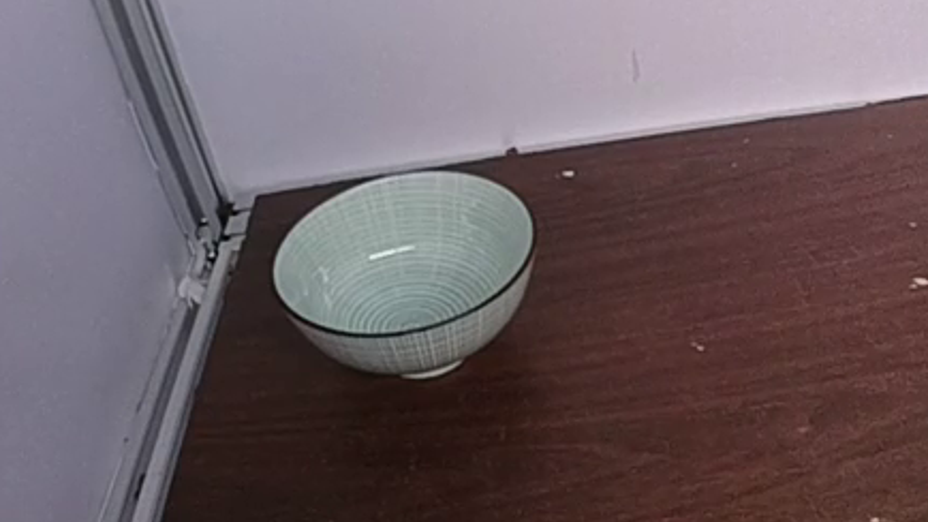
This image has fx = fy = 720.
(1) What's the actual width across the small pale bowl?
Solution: 10.6 cm.
